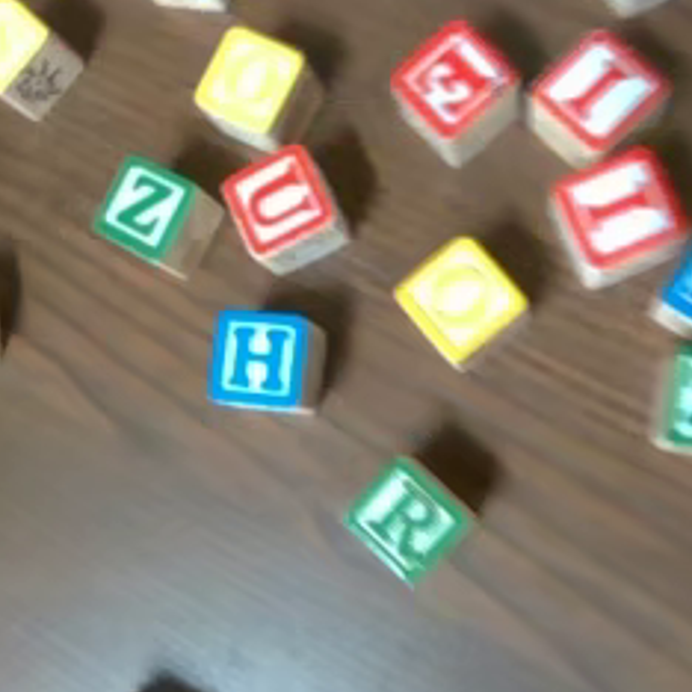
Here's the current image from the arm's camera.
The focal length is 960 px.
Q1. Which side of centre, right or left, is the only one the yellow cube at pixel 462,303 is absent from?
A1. left

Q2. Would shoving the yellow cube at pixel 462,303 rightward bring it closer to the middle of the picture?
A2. no

